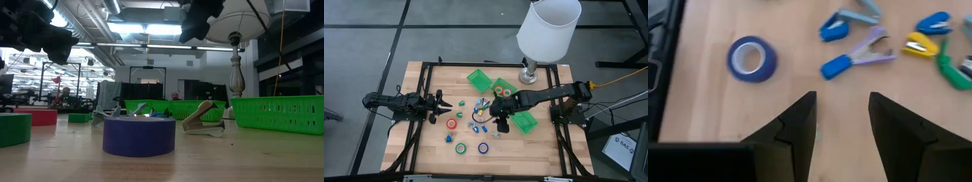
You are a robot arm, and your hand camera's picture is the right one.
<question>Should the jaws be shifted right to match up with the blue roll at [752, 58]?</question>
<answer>no</answer>
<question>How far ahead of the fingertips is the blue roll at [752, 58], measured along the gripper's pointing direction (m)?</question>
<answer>0.183m</answer>
